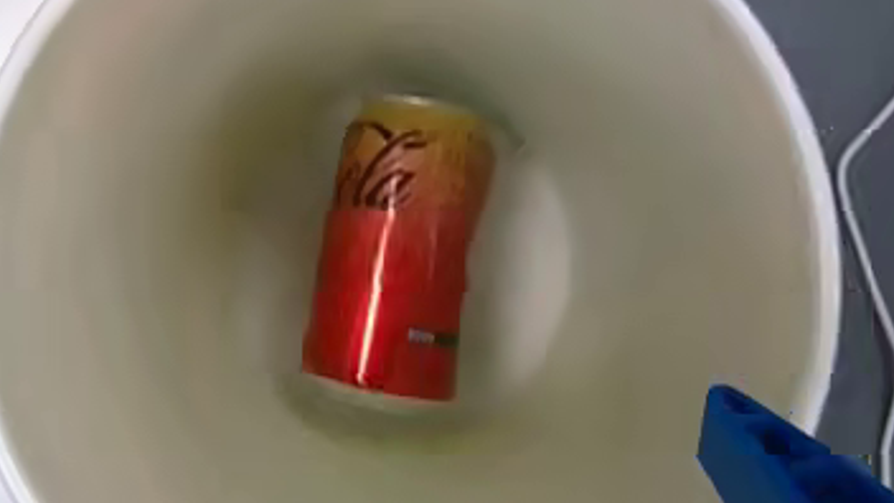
- Depth estimate for the can, please.
A) 26.6 inches B) 83.7 inches C) 47.2 inches D) 15.0 inches
- D
- Edge to edge, how wide is the can?
A) 2.2 inches B) 4.4 inches C) 8.7 inches
- A
- Please tell me how long the can is.
A) 4.5 inches B) 9.3 inches
- A
